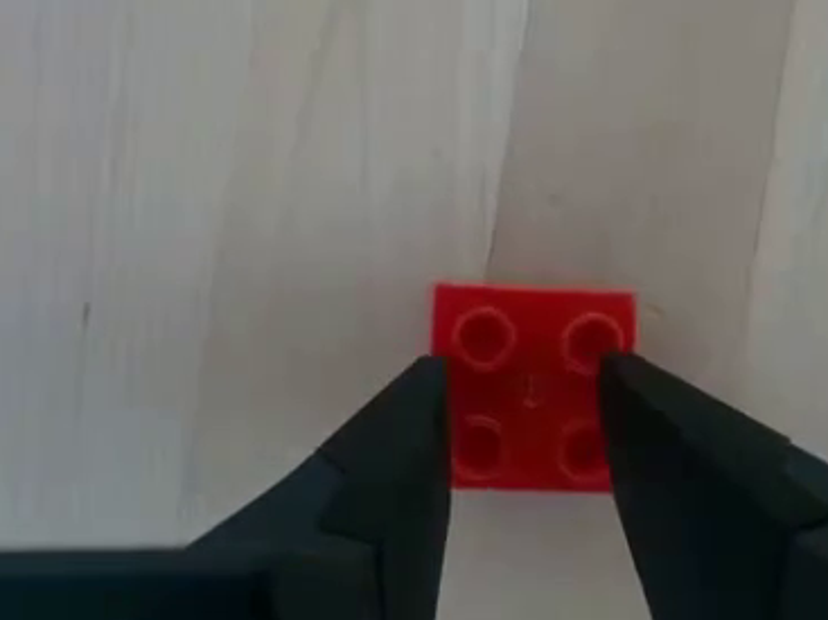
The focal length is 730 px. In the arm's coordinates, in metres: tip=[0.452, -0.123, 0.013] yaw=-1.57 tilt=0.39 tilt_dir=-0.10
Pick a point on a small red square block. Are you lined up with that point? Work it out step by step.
Small red square block: at (522, 341)
Going straight down, the gripper lands at: (526, 394)
Gap right in the image ≈ 0.000 m
Gap up in the image ≈ 0.009 m
Image right, in the arm's axes = (cos(yaw), sin(yaw)) = (cos(-1.57), sin(-1.57)) = (0.001, -1.000)
Image up, in the arm's axes = (-sin(yaw), cos(yaw)) = (1.000, 0.001)
Move = gap right × image right + gap up × image up = 0.000 × (0.001, -1.000) + 0.009 × (1.000, 0.001) = (0.009, 0.000) m
Target = tip + move = (0.452, -0.123) + (0.009, 0.000) = (0.461, -0.123) m
Distance to move = √(0.009² + 0.000²) = 0.009 m
Lined up (within 0.02 m)? 0.009 < 0.02, so yes
